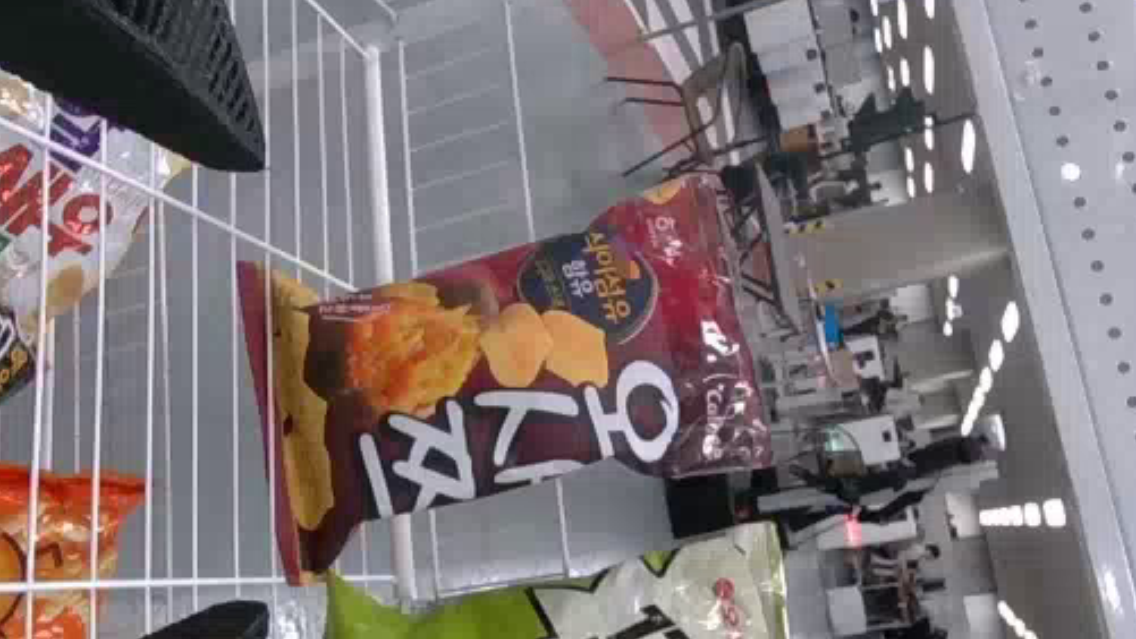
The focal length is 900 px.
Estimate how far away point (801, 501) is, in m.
4.391
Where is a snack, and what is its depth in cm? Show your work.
Location: (495, 375)
Opposite edges: (264, 424), (741, 333)
Size in pixels = √((741 − 264)² + (424 − 333)²) = 486 px
Real size ≈ 23.3 cm
Distance = focal length × real size / size in pixels = 900 × 23.3 / 486 = 43.1 cm
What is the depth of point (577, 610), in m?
0.410
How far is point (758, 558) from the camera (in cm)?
42.3
